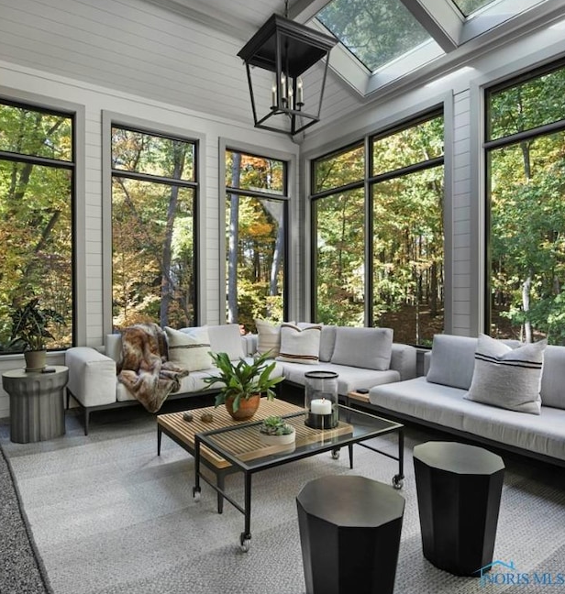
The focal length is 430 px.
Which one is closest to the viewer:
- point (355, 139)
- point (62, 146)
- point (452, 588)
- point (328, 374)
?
point (452, 588)

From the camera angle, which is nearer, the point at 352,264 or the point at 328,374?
the point at 328,374

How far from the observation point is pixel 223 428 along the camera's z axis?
2637 millimetres

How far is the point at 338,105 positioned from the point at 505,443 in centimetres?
431

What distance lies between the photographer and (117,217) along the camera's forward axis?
4.75 metres

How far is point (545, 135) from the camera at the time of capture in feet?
11.6

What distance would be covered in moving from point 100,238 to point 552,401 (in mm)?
4386

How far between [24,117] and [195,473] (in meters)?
3.90

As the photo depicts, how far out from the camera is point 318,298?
5960mm

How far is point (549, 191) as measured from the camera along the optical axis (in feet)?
11.5

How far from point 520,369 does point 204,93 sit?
4.47 meters

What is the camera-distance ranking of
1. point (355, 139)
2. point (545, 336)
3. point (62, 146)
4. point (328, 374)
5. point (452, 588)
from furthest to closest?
point (355, 139), point (62, 146), point (545, 336), point (328, 374), point (452, 588)

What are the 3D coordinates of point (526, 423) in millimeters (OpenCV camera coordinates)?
(1532, 799, 2696)

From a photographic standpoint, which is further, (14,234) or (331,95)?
(331,95)

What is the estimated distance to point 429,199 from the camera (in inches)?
177

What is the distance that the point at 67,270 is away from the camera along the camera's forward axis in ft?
14.7

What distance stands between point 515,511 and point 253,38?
3.09 metres

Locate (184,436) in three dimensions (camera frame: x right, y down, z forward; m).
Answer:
(-0.62, 0.89, 2.73)

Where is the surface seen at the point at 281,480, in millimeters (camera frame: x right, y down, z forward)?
(-9, 1209, 2822)

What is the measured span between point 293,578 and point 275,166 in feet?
17.1

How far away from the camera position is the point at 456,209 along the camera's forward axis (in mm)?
4168

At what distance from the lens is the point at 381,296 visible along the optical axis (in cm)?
500

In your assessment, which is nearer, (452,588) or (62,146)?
(452,588)
